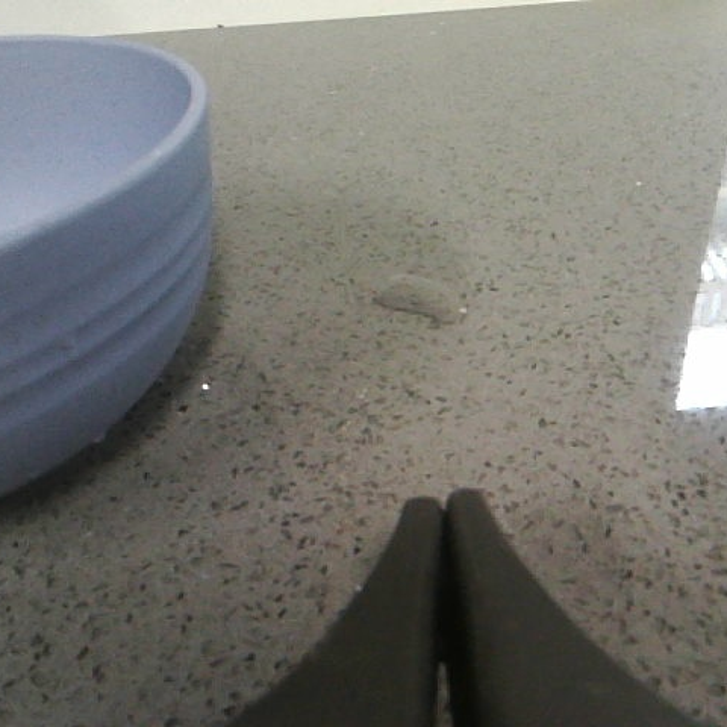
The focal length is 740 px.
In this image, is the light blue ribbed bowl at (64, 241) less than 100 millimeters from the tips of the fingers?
yes
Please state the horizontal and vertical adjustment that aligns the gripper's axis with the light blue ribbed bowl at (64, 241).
left by 61 millimeters; up by 45 millimeters
